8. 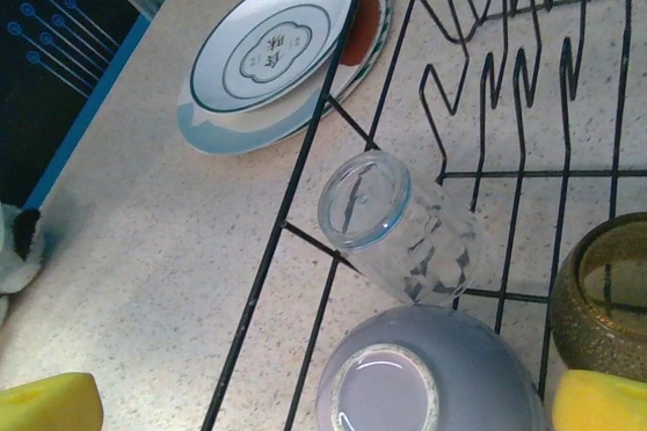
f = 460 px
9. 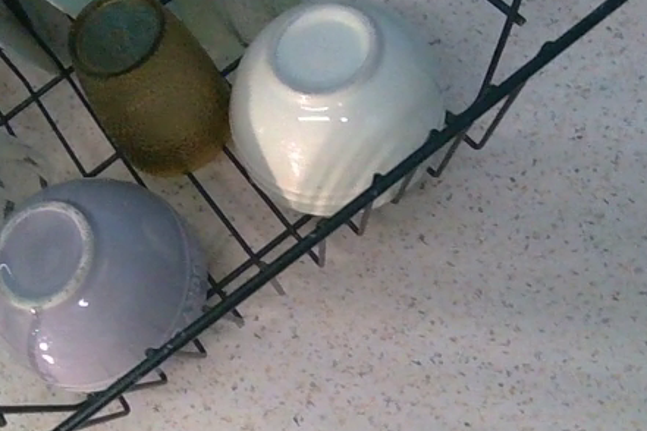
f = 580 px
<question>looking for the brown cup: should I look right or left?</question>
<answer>left</answer>
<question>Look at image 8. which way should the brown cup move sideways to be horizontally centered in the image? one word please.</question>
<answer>left</answer>
